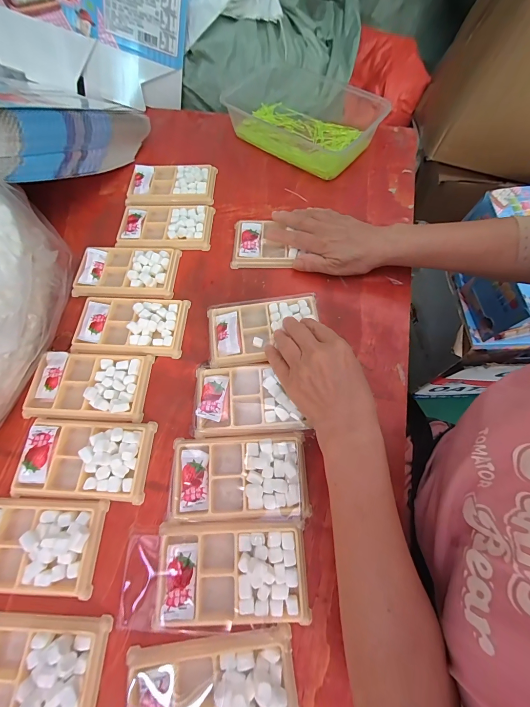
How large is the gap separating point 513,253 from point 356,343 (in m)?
0.18

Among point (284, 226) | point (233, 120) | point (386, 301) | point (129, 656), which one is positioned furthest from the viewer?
point (233, 120)

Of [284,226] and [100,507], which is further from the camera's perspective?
[284,226]

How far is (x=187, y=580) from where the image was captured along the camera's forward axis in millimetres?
261

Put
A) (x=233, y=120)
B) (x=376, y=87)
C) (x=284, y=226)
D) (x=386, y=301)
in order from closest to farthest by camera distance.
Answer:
(x=386, y=301) < (x=284, y=226) < (x=233, y=120) < (x=376, y=87)

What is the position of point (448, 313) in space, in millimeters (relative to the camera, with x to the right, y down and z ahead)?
(528, -115, 839)

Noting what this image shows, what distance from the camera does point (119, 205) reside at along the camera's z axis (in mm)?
460

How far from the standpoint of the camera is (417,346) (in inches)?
33.98

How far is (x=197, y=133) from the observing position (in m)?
0.53

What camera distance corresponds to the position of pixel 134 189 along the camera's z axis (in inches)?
17.94

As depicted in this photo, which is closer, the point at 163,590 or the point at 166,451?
the point at 163,590

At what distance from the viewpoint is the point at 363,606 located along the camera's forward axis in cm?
20.3

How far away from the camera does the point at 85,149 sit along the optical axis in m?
0.42

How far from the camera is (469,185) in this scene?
2.570 ft

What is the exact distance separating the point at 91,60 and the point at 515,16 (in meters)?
0.80

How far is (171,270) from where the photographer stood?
1.305 ft

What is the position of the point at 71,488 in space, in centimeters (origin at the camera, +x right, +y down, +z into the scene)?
(-20.2, 14.1, 30.3)

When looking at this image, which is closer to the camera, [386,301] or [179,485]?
[179,485]

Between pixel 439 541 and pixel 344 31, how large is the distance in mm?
943

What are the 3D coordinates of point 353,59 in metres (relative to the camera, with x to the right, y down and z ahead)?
(0.186, -0.622, 0.616)

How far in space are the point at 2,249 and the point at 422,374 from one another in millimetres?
934

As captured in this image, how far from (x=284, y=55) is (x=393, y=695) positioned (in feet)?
2.77

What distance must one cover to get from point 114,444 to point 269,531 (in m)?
0.18
